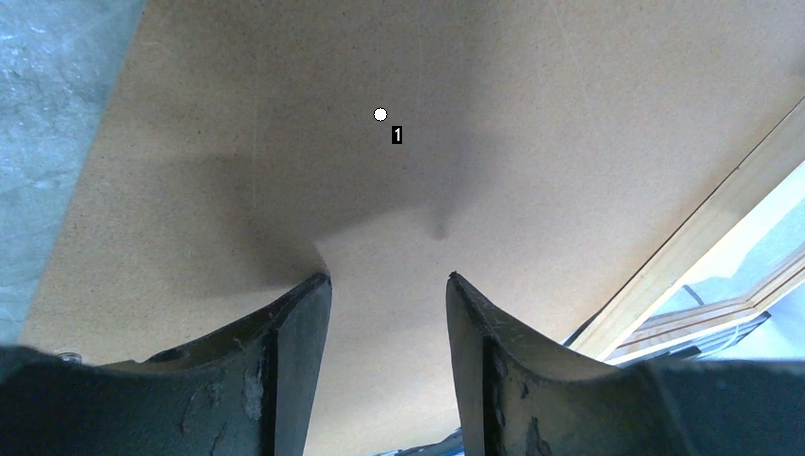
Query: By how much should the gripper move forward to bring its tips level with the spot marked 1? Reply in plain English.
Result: 1.6cm in the pointing direction.
